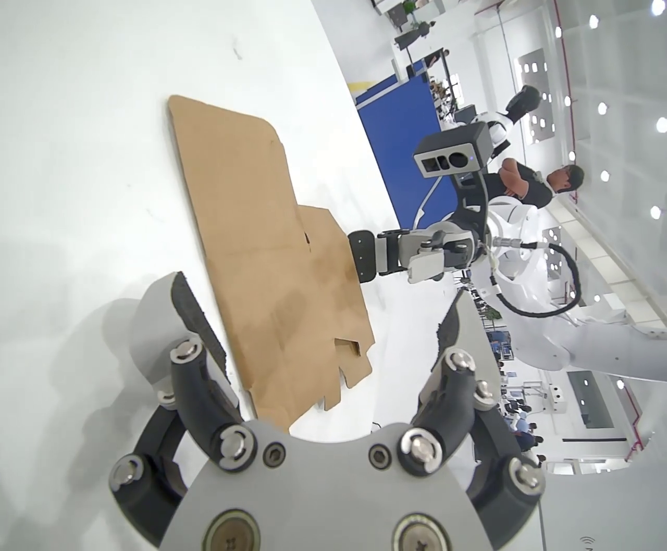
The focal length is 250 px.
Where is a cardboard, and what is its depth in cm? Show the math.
Position in the image: (279, 261)
Endpoints: (235, 112), (320, 400)
Apparent size = sqrt((320 - 235)**2 + (400 - 112)**2) = 300 px
Actual size ~ 22.9 cm
Distance from the camera = focal length * actual size / apparent size = 250 * 22.9 / 300 = 19.1 cm
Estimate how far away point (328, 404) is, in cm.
20.6
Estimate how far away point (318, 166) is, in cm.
28.2
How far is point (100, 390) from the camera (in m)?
0.091
